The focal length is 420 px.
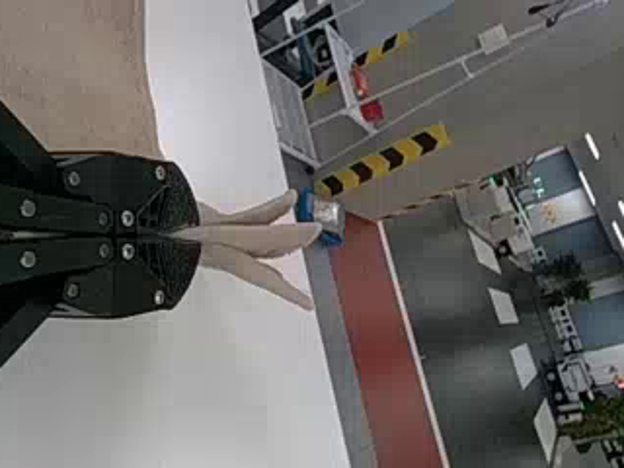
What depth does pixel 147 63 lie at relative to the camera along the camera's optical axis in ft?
1.344

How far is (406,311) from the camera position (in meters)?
3.117

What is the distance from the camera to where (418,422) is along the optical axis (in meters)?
2.687

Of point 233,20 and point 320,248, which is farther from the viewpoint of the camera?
point 320,248

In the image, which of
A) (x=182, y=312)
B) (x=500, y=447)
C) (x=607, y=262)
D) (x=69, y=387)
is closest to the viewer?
(x=69, y=387)

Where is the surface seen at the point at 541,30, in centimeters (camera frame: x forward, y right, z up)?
(187.3, 106.5, 94.9)

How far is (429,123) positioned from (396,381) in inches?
63.21

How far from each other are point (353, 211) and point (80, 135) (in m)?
2.500

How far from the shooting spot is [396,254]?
3.443 metres

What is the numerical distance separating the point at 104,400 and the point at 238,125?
326 mm

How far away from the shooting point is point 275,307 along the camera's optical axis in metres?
0.440

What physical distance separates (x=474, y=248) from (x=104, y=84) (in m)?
6.636

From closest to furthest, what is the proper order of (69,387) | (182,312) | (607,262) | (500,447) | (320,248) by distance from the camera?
(69,387) < (182,312) < (320,248) < (500,447) < (607,262)

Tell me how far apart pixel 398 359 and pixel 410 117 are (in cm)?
157.1

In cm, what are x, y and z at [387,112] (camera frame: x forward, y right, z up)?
(226.0, 40.9, 65.9)

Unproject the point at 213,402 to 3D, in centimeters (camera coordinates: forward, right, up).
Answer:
(33.7, -7.6, -13.2)

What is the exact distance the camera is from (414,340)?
9.943 feet

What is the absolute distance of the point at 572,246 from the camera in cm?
1140.6

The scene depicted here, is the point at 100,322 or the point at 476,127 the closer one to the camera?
the point at 100,322

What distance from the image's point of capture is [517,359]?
600.5 centimetres

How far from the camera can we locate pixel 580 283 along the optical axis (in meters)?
11.479

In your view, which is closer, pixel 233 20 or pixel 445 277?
pixel 233 20

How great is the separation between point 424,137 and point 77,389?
6.825 feet
